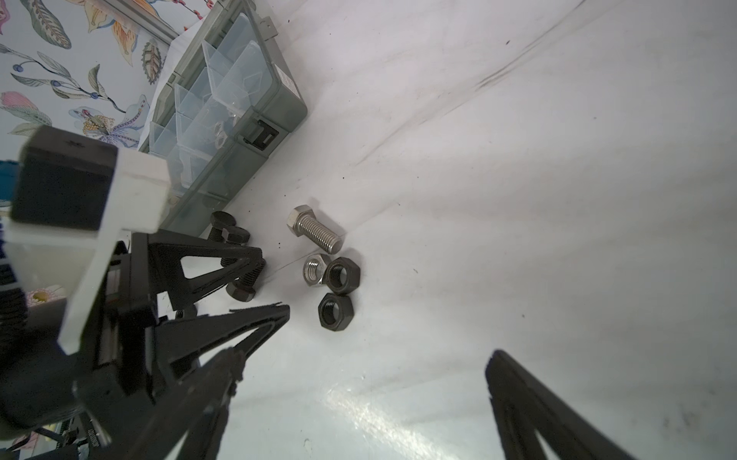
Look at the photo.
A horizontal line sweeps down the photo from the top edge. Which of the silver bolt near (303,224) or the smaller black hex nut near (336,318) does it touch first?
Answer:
The silver bolt
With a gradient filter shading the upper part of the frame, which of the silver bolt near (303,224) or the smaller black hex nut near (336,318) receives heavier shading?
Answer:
The silver bolt
